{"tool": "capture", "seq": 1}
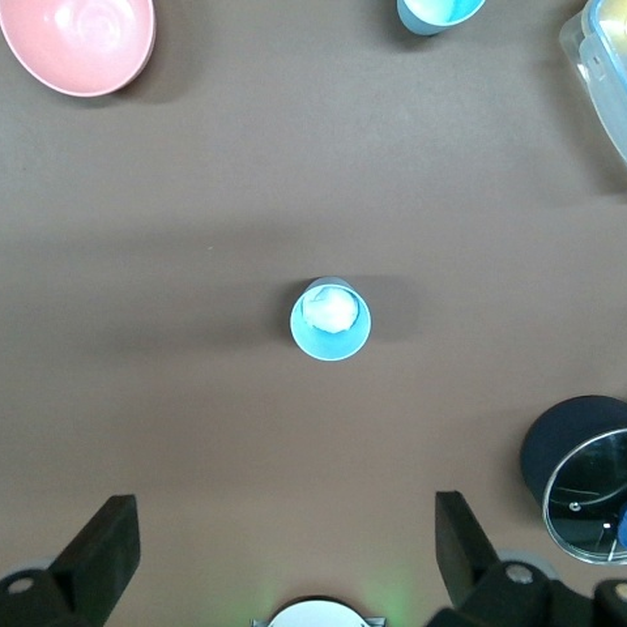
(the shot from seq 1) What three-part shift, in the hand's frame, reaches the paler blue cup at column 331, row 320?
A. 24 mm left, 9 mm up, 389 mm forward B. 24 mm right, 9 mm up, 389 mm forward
B
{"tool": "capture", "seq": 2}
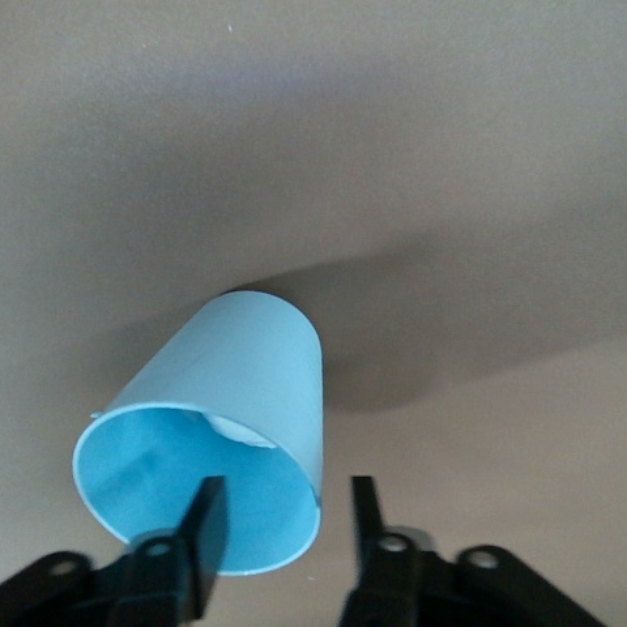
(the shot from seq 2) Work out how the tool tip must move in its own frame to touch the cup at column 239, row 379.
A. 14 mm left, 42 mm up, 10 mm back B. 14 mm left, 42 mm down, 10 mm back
A
